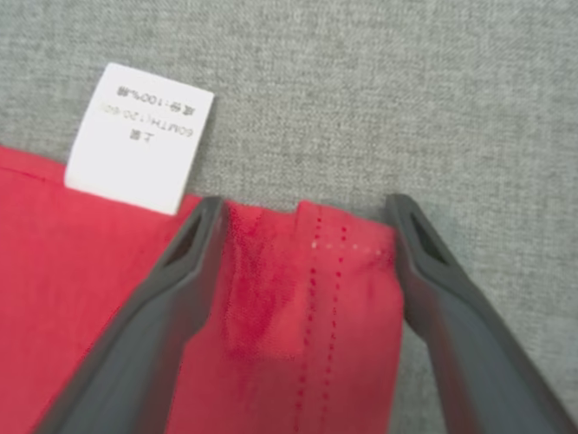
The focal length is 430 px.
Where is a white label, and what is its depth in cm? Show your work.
Location: (139, 132)
Endpoints: (119, 200), (157, 77)
Size in pixels = √((157 - 119)² + (200 - 77)²) = 129 px
True size ≈ 3.1 cm
Distance from the camera = focal length × true size / size in pixels = 430 × 3.1 / 129 = 10.3 cm
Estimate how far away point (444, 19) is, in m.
0.10
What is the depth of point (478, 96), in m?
0.10
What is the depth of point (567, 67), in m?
0.10
